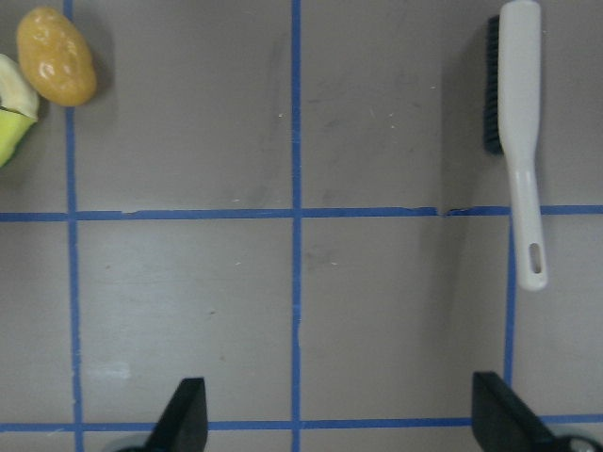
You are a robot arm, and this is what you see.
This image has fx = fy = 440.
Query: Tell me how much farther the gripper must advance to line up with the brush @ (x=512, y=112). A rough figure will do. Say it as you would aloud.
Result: twenty-seven centimetres
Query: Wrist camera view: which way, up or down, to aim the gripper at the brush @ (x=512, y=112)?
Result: up
